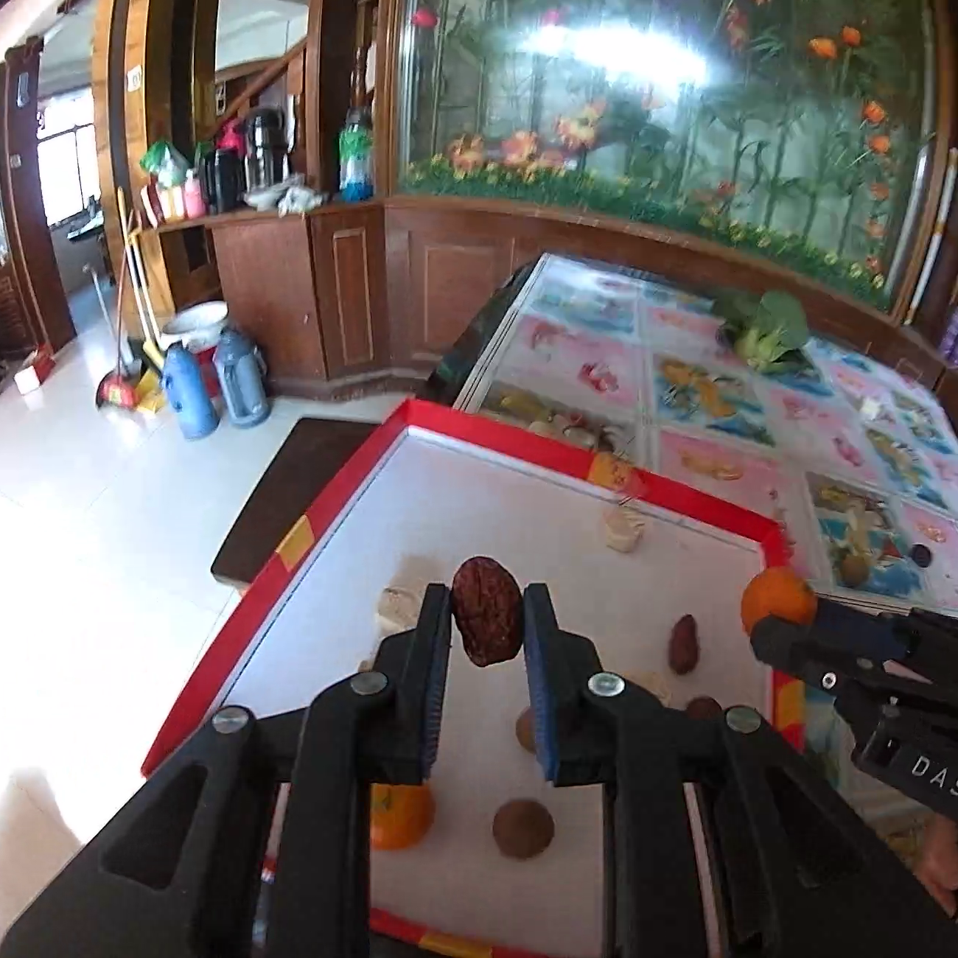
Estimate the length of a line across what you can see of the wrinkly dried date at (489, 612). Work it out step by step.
True size ≈ 2.9 cm
Edges: (475, 556), (502, 662)
Apparent size = √((502 − 475)² + (662 − 556)²) = 109 px
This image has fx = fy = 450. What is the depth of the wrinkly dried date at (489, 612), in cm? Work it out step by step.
Depth = focal length × true size ÷ apparent size = 450 × 2.9 ÷ 109 = 12.0 cm
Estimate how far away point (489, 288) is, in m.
1.331
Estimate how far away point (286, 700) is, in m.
0.168
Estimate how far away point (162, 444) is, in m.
1.383
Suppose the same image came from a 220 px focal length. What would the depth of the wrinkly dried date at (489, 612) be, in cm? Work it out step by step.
Depth = focal length × true size ÷ apparent size = 220 × 2.9 ÷ 109 = 5.9 cm
